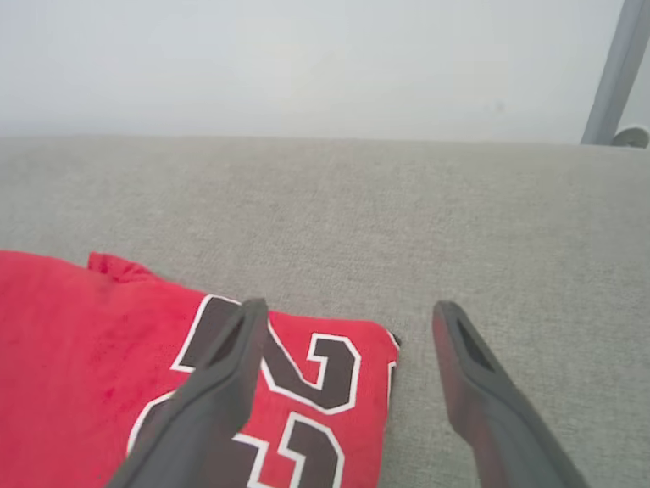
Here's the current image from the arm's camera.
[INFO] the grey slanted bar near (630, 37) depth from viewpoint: 416 millimetres
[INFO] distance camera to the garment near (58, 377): 188 millimetres
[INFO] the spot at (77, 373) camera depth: 185 millimetres
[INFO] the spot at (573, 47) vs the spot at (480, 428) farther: the spot at (573, 47)
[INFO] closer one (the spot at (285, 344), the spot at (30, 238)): the spot at (285, 344)
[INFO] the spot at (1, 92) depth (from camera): 639 millimetres
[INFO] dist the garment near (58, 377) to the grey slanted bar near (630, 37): 566 millimetres
